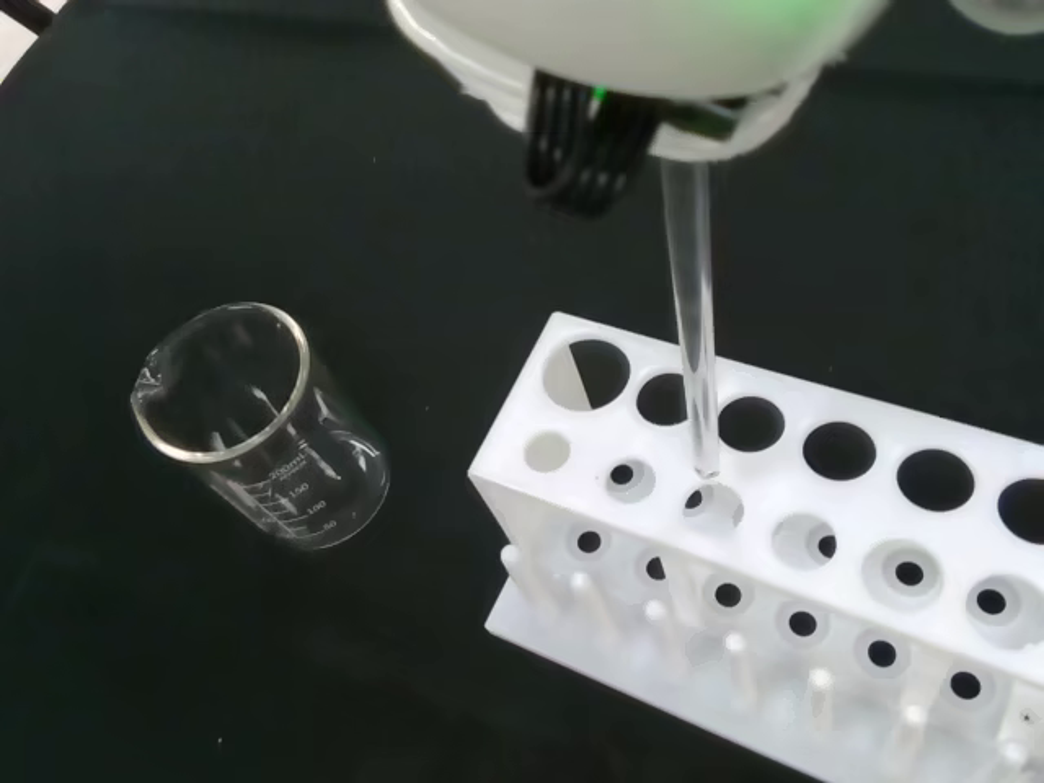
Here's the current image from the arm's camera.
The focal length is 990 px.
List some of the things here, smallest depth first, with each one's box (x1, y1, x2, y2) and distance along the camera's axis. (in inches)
- white test tube rack: [470, 315, 1044, 783], 11.5 in
- clear glass beaker: [130, 303, 390, 550], 16.6 in

